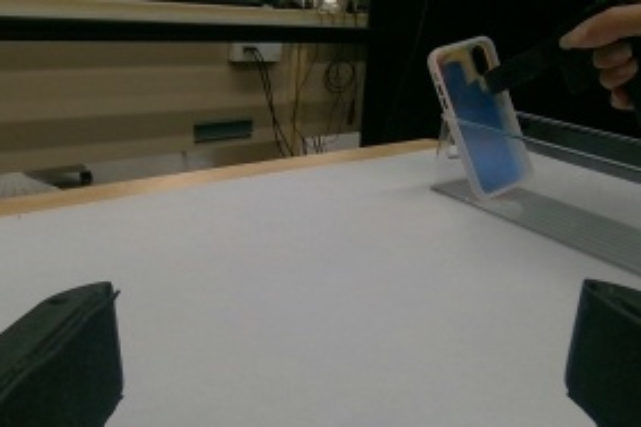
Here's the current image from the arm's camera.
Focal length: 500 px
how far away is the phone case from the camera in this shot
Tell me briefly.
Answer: The phone case sits 46.5 cm from the camera.
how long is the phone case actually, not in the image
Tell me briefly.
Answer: Physically, the phone case is about 14.8 cm in length.
